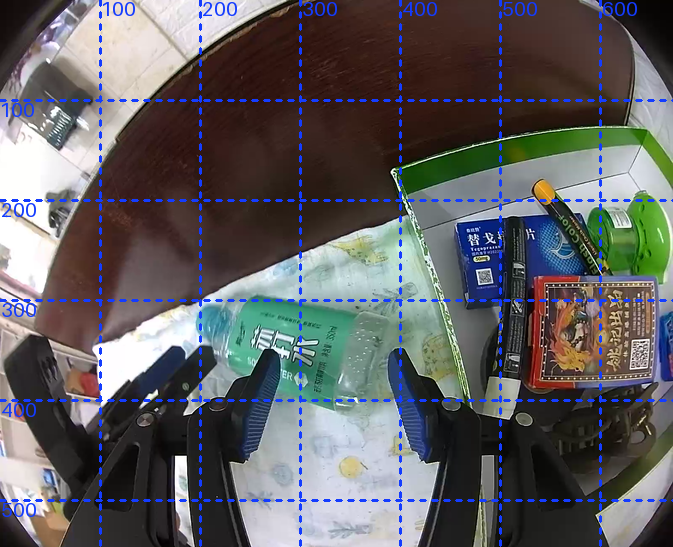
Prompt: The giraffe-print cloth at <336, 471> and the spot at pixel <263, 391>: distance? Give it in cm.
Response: 10.5 centimetres

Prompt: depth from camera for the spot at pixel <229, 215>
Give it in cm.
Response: 14.2 centimetres

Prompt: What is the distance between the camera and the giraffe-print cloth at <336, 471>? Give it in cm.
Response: 14.4 centimetres

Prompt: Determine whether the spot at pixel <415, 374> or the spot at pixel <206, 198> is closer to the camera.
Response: The spot at pixel <415, 374>

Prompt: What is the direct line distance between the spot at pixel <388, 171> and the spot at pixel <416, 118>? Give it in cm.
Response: 3.6 centimetres

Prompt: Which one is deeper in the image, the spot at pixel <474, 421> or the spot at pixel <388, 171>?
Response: The spot at pixel <388, 171>

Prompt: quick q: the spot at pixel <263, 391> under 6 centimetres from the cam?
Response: No

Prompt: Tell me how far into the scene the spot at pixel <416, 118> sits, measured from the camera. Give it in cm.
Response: 10.4 centimetres

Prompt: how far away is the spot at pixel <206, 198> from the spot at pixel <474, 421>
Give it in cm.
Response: 16.0 centimetres

